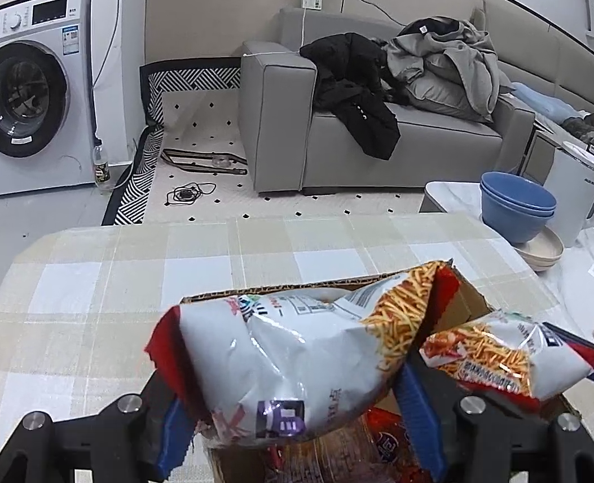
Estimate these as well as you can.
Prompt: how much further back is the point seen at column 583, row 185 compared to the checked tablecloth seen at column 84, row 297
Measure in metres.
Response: Approximately 0.348 m

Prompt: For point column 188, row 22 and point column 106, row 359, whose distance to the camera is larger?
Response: Point column 188, row 22

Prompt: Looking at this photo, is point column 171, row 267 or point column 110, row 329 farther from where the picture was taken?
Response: Point column 171, row 267

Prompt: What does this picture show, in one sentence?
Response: A pair of robot-style grippers handling snack packets over a cardboard box on a table in a living space.

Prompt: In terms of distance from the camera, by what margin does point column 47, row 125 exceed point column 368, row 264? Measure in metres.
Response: Approximately 0.894 m

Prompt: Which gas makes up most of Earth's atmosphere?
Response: Nitrogen

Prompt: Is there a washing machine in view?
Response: Yes, at the left

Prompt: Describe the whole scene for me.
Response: Two black grippers with blue pads are at the bottom of the view, over a table with a pale checked cloth, and snack packets are held up around an open cardboard box. Behind the table there's a grey sofa with clothes piled on it, a patterned rug and a white front-loading washing machine. Blue bowls sit off to the right.

